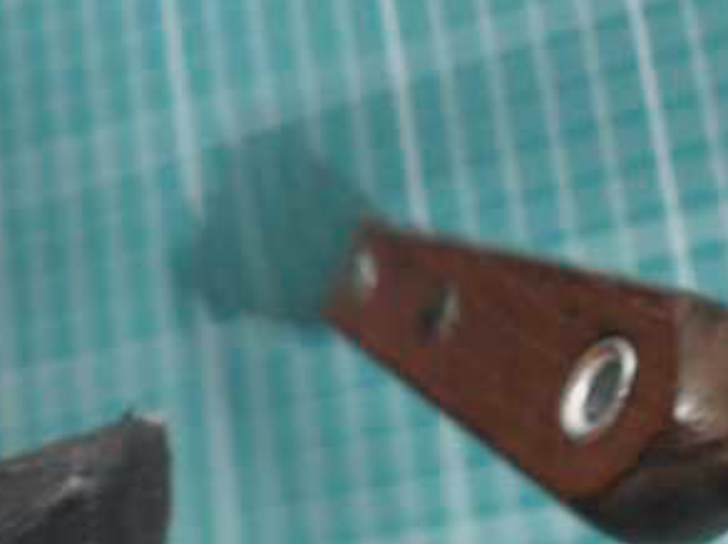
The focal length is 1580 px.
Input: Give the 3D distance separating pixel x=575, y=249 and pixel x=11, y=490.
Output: About 19.5 cm
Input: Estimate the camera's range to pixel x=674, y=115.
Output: About 29.9 cm
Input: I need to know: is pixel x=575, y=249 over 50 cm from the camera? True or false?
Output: False
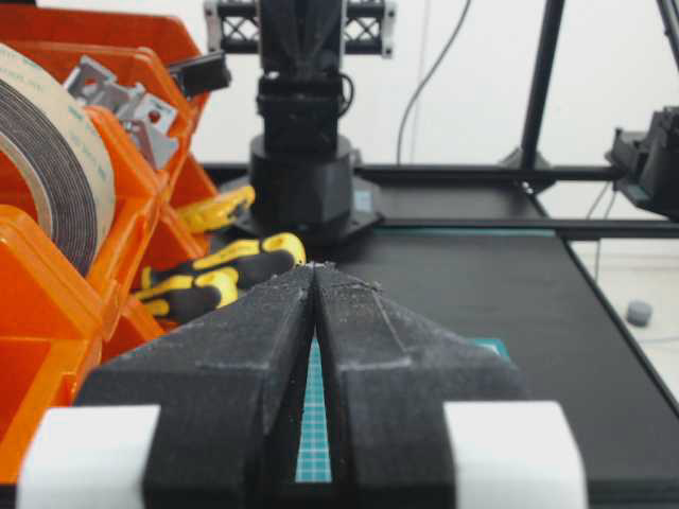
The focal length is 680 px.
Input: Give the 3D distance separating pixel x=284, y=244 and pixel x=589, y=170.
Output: About 83.9 cm
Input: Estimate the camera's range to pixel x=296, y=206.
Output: About 85.0 cm
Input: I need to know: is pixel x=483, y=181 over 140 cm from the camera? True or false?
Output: False
